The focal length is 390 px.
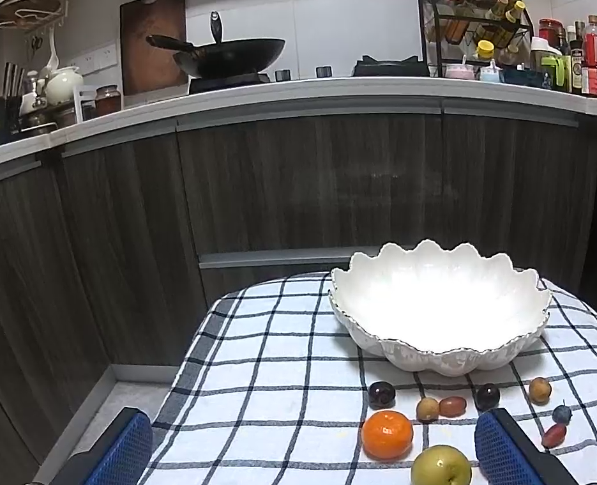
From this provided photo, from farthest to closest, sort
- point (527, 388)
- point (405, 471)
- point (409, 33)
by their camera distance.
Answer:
point (409, 33) > point (527, 388) > point (405, 471)

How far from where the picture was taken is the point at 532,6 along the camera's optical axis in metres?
0.985

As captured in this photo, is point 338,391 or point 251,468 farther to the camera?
point 338,391

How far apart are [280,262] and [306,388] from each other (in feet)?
1.803

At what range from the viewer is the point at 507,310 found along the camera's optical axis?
18.58 inches

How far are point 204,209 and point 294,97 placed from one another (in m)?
0.332

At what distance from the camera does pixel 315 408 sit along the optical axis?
0.367m

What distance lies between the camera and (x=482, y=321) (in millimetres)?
483

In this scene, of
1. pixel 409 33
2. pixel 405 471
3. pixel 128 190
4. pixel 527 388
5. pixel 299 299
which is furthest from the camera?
pixel 409 33

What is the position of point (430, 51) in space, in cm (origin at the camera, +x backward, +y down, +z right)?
(-116.4, -66.0, 42.9)

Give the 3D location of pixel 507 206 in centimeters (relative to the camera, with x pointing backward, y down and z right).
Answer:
(-82.9, -9.8, 48.7)

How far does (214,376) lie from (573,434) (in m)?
0.394

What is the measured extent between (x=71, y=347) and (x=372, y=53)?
1.323 meters

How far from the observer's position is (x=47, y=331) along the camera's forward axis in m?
0.833

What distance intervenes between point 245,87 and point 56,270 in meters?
0.662

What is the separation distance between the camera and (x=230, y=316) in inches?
21.78

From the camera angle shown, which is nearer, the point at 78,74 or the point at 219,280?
the point at 219,280

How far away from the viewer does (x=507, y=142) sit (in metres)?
0.779

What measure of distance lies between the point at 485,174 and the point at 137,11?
1325 millimetres

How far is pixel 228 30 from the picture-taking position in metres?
1.258

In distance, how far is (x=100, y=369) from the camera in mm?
1053

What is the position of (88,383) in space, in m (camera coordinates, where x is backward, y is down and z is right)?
(-0.980, 0.391, -0.625)

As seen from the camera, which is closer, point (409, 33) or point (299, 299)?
point (299, 299)
